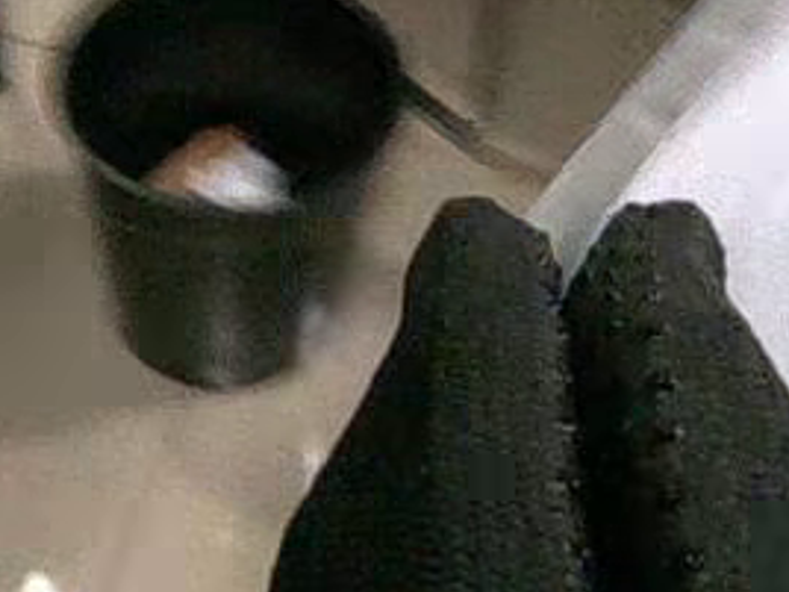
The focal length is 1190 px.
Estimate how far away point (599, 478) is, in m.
0.067
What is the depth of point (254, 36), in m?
0.958
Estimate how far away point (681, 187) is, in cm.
10.6
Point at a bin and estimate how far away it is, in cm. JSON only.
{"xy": [231, 157], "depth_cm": 97.9}
